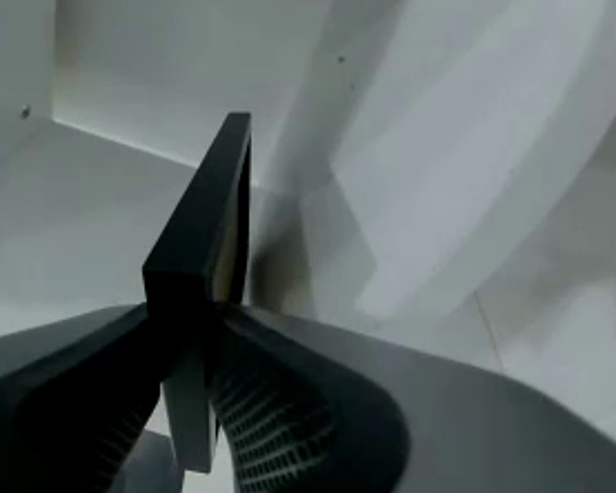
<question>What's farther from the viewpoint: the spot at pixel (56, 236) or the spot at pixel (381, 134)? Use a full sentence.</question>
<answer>Out of the spot at pixel (56, 236) and the spot at pixel (381, 134), the one further from the camera is the spot at pixel (56, 236).</answer>
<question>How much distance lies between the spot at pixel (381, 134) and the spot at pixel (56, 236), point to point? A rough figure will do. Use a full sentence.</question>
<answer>The segment joining the spot at pixel (381, 134) and the spot at pixel (56, 236) has a length of 207 mm.</answer>
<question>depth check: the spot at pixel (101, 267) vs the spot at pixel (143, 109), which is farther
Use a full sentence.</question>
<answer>Of the spot at pixel (101, 267) and the spot at pixel (143, 109), the more remote from the camera is the spot at pixel (143, 109).</answer>
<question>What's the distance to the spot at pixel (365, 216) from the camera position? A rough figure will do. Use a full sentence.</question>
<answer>The photo places the spot at pixel (365, 216) at a depth of 118 mm.</answer>
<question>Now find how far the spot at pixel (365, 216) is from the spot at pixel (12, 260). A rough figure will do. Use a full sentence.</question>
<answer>In the real scene, the spot at pixel (12, 260) and the spot at pixel (365, 216) are separated by 203 mm, point to point.</answer>
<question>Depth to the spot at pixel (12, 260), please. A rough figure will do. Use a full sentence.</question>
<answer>In this image, the depth of the spot at pixel (12, 260) is roughly 159 mm.</answer>
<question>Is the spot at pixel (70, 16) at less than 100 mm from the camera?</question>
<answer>No.</answer>
